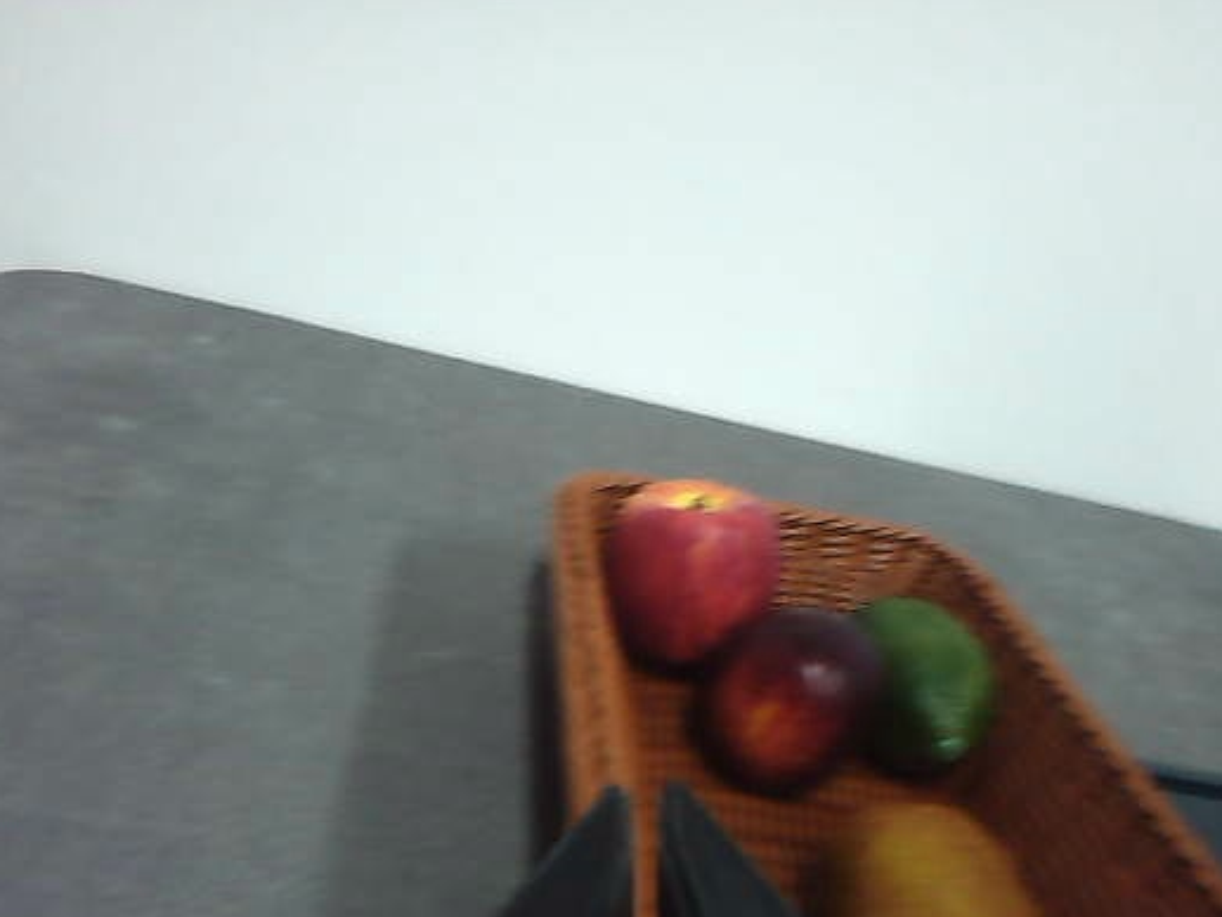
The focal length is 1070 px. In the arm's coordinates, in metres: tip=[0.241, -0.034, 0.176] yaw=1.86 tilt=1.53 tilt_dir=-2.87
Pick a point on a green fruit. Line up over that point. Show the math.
Green fruit: pixel (927, 679)
Spot straight below the gripper: below the image
Offset right in the image ≈ 0.126 m
Offset up in the image ≈ 0.236 m
Image right, in the arm's axes = (cos(yaw), sin(yaw)) = (cos(1.86), sin(1.86)) = (-0.285, 0.958)
Image up, in the arm's axes = (-sin(yaw), cos(yaw)) = (-0.958, -0.285)
Move = offset right * image right + offset up * image up = 0.126 * (-0.285, 0.958) + 0.236 * (-0.958, -0.285) = (-0.262, 0.053) m
Target = tip + move = (0.241, -0.034) + (-0.262, 0.053) = (-0.021, 0.019) m
Distance to move = sqrt((-0.262)^2 + 0.053^2) = 0.267 m
Already lined up (within 0.02 m)? 0.267 >= 0.02, so no
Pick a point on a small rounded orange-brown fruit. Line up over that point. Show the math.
Small rounded orange-brown fruit: pixel (939, 915)
Spot straight below the gripper: below the image
Offset right in the image ≈ 0.104 m
Offset up in the image ≈ 0.121 m
Image right, in the arm's axes = (cos(yaw), sin(yaw)) = (cos(1.86), sin(1.86)) = (-0.285, 0.958)
Image up, in the arm's axes = (-sin(yaw), cos(yaw)) = (-0.958, -0.285)
Move = offset right * image right + offset up * image up = 0.104 * (-0.285, 0.958) + 0.121 * (-0.958, -0.285) = (-0.146, 0.065) m
Target = tip + move = (0.241, -0.034) + (-0.146, 0.065) = (0.095, 0.031) m
Distance to move = sqrt((-0.146)^2 + 0.065^2) = 0.160 m
Already lined up (within 0.02 m)? 0.160 >= 0.02, so no
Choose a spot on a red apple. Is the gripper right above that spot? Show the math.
Red apple: pixel (691, 568)
Spot straight below the gripper: below the image
Offset right in the image ≈ 0.036 m
Offset up in the image ≈ 0.260 m
Image right, in the arm's axes = (cos(yaw), sin(yaw)) = (cos(1.86), sin(1.86)) = (-0.285, 0.958)
Image up, in the arm's axes = (-sin(yaw), cos(yaw)) = (-0.958, -0.285)
Move = offset right * image right + offset up * image up = 0.036 * (-0.285, 0.958) + 0.260 * (-0.958, -0.285) = (-0.259, -0.040) m
Target = tip + move = (0.241, -0.034) + (-0.259, -0.040) = (-0.018, -0.074) m
Distance to move = sqrt((-0.259)^2 + (-0.040)^2) = 0.262 m
Lined up (within 0.02 m)? 0.262 >= 0.02, so no
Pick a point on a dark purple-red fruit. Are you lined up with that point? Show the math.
Dark purple-red fruit: pixel (788, 693)
Spot straight below the gripper: below the image
Offset right in the image ≈ 0.071 m
Offset up in the image ≈ 0.205 m
Image right, in the arm's axes = (cos(yaw), sin(yaw)) = (cos(1.86), sin(1.86)) = (-0.285, 0.958)
Image up, in the arm's axes = (-sin(yaw), cos(yaw)) = (-0.958, -0.285)
Move = offset right * image right + offset up * image up = 0.071 * (-0.285, 0.958) + 0.205 * (-0.958, -0.285) = (-0.217, 0.010) m
Target = tip + move = (0.241, -0.034) + (-0.217, 0.010) = (0.024, -0.024) m
Distance to move = sqrt((-0.217)^2 + 0.010^2) = 0.217 m
Lined up (within 0.02 m)? 0.217 >= 0.02, so no
